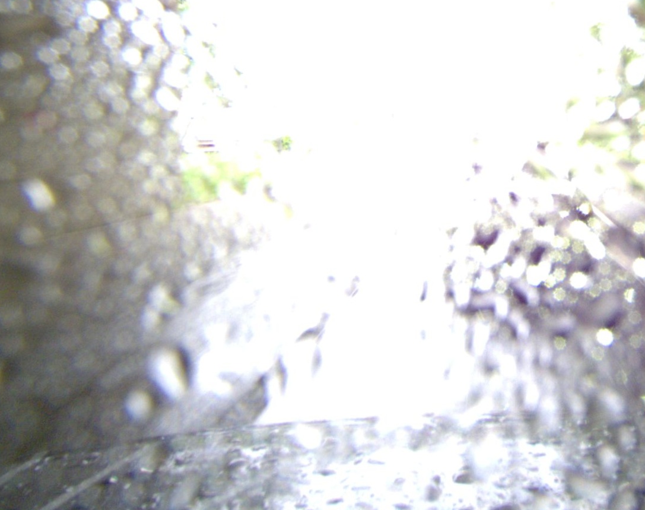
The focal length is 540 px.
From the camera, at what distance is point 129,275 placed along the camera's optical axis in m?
7.40

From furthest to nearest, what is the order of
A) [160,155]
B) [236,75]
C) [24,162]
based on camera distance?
[236,75] > [160,155] > [24,162]

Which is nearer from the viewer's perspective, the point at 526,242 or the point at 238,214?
the point at 526,242

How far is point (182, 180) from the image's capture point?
47.0 ft

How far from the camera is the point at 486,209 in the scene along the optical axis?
5942mm

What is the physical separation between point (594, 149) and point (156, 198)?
32.8m

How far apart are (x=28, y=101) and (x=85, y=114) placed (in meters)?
1.02

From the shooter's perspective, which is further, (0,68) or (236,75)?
(236,75)

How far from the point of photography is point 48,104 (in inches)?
355

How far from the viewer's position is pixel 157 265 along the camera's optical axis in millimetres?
7765

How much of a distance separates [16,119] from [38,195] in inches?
43.1

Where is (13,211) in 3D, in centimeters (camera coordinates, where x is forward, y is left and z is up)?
(878, 380, 73)

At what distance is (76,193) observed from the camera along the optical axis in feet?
32.0

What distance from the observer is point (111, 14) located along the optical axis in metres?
9.93

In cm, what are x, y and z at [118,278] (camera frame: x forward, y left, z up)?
(732, 211, -16)

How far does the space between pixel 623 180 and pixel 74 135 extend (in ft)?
48.7

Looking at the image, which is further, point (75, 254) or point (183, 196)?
point (183, 196)

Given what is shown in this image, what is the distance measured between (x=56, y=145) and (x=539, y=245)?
7187mm

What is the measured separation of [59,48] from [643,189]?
1348 cm

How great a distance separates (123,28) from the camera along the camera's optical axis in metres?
10.2

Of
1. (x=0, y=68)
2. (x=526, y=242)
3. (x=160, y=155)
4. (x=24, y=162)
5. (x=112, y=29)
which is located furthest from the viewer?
(x=160, y=155)

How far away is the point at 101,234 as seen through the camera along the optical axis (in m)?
10.3

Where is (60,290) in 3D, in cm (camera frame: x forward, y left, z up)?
(689, 248, -25)
